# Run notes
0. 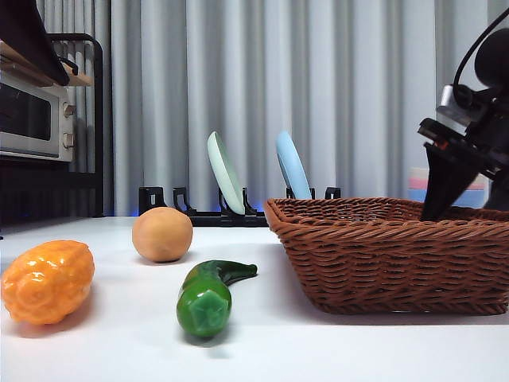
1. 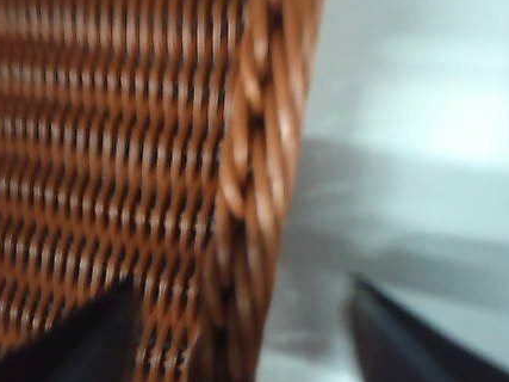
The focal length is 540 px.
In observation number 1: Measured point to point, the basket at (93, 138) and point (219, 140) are 0.05 m apart.
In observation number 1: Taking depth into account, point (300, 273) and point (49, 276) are 0.09 m apart.
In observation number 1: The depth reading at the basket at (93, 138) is 0.19 m.
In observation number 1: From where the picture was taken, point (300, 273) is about 0.18 m away.
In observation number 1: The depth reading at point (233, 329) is 0.12 m.
